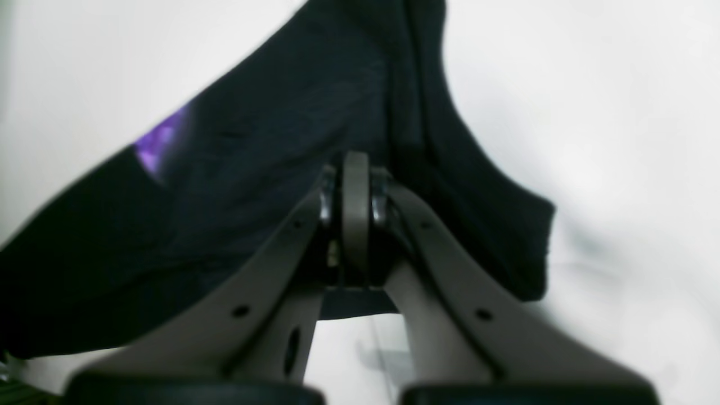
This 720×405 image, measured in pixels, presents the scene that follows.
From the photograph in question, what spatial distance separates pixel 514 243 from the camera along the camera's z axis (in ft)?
0.518

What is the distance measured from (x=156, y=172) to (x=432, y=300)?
24.8 cm

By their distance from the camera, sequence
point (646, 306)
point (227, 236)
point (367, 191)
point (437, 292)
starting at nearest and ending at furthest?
point (437, 292) < point (367, 191) < point (646, 306) < point (227, 236)

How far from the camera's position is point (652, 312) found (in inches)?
5.40

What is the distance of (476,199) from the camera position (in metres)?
0.157

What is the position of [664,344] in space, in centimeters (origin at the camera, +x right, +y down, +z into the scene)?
(13.7, 6.4, 13.6)

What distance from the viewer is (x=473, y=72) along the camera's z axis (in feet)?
0.523

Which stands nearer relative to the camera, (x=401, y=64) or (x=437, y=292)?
(x=437, y=292)

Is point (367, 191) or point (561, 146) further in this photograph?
point (561, 146)

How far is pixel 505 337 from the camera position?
0.175ft

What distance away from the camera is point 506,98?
15.5cm

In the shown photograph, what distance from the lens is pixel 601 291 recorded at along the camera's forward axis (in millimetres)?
144

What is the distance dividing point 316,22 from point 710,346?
0.848 ft

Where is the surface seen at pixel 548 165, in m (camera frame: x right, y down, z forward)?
(0.091, -0.018, 0.149)

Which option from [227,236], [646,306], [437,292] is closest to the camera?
[437,292]

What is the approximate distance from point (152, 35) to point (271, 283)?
0.270 metres

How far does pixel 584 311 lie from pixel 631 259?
0.032 m

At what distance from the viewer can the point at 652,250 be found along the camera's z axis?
0.136 m

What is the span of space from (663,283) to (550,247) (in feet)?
0.152

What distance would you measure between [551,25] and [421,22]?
0.208ft

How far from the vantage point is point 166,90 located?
23.5cm

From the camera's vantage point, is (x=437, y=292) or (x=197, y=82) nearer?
(x=437, y=292)

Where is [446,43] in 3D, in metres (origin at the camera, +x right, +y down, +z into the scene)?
(0.046, -0.084, 0.163)
